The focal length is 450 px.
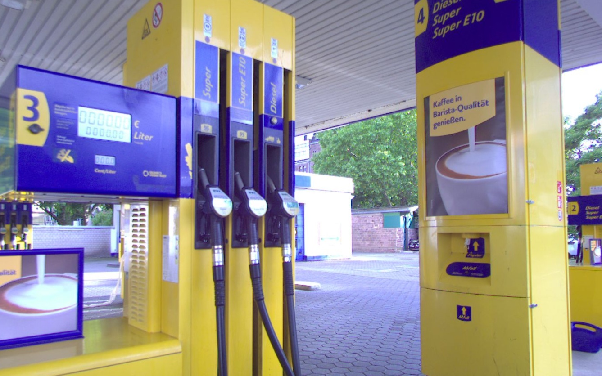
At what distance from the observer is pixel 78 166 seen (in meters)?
1.17

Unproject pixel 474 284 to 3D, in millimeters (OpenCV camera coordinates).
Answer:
(5127, 2797, 13648)

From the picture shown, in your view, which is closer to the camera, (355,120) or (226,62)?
(226,62)

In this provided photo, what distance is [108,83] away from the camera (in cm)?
145

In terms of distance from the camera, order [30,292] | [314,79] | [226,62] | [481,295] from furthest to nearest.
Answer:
1. [481,295]
2. [30,292]
3. [314,79]
4. [226,62]

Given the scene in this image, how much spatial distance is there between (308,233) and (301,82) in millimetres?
21940

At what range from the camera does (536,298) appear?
10815 mm

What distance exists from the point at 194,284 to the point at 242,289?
8.22 feet

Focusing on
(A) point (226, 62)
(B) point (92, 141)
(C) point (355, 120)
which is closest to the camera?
(B) point (92, 141)

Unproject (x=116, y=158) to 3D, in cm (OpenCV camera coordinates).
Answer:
(-53, -8, 125)

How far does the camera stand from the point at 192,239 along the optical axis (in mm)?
21133

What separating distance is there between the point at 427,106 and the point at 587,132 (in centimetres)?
2450

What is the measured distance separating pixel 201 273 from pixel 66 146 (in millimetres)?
15227

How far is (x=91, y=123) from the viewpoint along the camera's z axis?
146 centimetres

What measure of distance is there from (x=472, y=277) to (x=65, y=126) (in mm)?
16979

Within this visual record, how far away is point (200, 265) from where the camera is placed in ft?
62.5

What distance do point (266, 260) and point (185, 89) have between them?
915cm

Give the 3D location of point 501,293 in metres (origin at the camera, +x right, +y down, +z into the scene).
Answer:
(5.03, 2.59, 11.63)

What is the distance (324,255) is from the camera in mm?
24241

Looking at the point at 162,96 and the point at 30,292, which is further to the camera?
the point at 30,292

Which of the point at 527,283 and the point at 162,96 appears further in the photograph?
the point at 527,283

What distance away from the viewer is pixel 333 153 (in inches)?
1609

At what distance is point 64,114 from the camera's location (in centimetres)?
117
